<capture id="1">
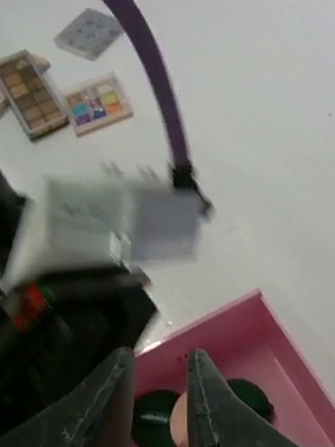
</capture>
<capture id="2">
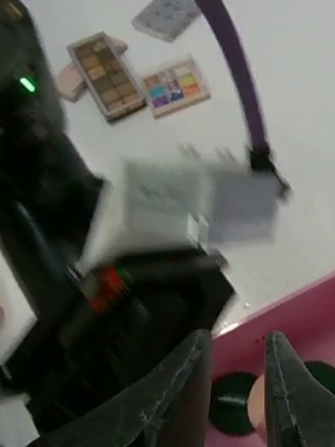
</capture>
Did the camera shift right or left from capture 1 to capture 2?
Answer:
Left
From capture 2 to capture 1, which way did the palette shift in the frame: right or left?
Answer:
Left
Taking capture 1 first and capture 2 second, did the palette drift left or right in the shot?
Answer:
Right
